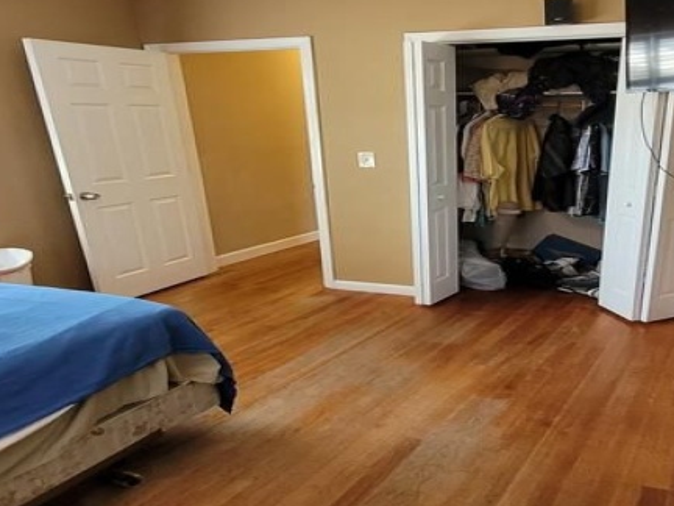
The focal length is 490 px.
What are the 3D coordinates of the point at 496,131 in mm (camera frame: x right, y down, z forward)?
(1176, -872, 3364)

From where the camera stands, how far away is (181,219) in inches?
166

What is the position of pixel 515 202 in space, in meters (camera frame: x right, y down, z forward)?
(1.37, -0.38, 3.52)

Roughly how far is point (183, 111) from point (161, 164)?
478 mm

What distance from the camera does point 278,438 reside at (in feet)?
7.24

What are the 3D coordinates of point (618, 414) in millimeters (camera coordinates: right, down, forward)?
(1268, 724, 2020)

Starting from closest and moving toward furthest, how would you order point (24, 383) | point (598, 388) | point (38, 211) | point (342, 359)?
point (24, 383) < point (598, 388) < point (342, 359) < point (38, 211)

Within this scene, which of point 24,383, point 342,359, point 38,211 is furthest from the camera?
point 38,211

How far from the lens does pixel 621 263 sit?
2834 mm

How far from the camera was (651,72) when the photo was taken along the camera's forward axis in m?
2.18

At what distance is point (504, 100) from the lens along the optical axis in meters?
3.38

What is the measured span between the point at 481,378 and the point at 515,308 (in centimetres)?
98

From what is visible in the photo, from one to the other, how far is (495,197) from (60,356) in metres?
2.74

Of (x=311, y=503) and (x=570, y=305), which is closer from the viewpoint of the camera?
(x=311, y=503)

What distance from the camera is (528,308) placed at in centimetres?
322

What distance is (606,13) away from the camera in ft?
8.09

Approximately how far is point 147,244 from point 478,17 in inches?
112

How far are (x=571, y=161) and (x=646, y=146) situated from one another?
740 mm

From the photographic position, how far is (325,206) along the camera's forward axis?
3760 mm

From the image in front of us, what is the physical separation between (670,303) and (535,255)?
114 centimetres

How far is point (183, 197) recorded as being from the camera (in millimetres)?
4199

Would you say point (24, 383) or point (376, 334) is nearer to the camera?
point (24, 383)

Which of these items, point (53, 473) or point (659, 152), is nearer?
point (53, 473)
